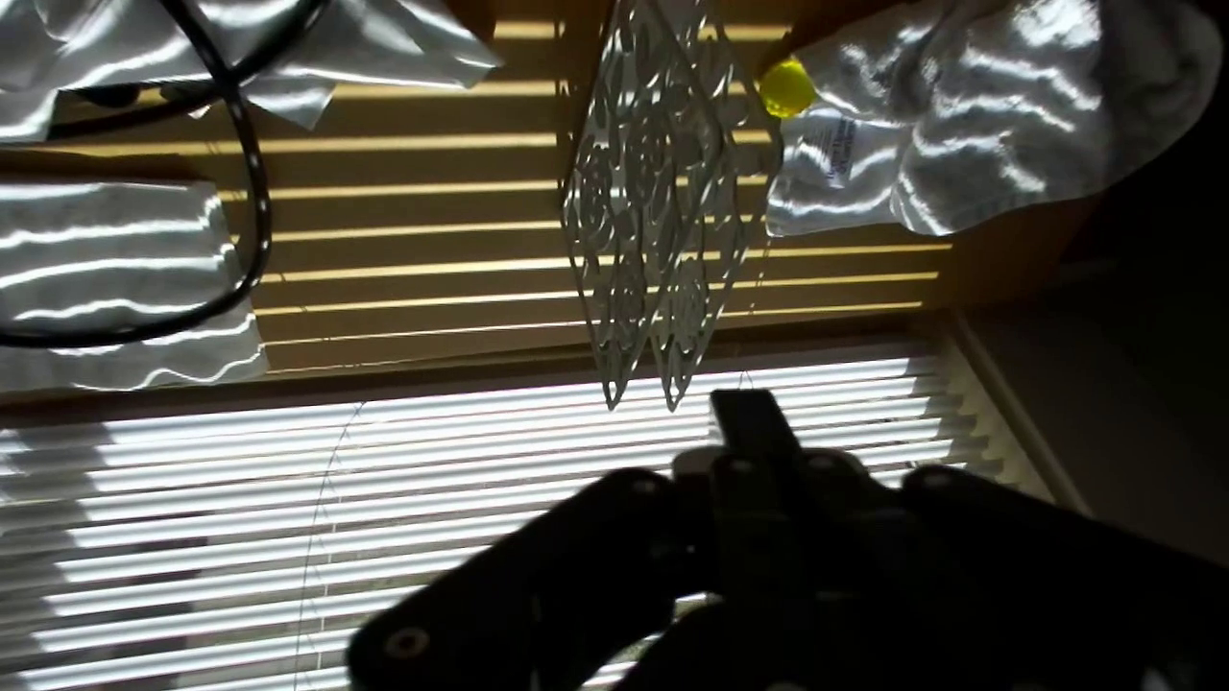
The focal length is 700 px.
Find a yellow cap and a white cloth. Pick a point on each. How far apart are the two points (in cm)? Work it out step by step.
Yellow cap: pixel (787, 89), depth: about 39.1 cm
White cloth: pixel (996, 104), depth: about 38.9 cm
Difference across the image: about 11.5 cm
Depth difference = 39.1 - 38.9 = 0.2 cm
Distance = sqrt(difference across the image^2 + depth difference^2) = sqrt(11.5^2 + 0.2^2) = 11.5 cm
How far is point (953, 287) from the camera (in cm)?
55.9
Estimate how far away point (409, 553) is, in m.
0.474
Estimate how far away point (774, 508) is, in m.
0.110
